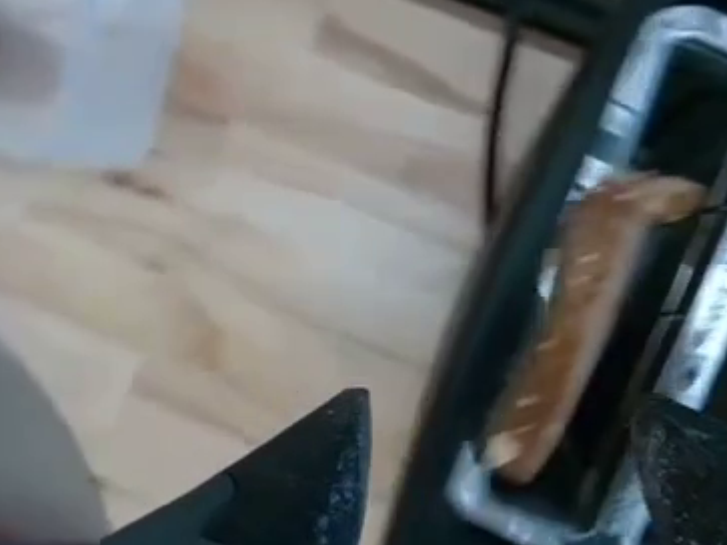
Input: Is the brown toast slice at pixel (583, 329) on the gripper's right or left side?
Output: right
Input: Please estimate how far the brown toast slice at pixel (583, 329) lies ahead of the gripper tips along its pointing axis.
Output: 2.7 inches
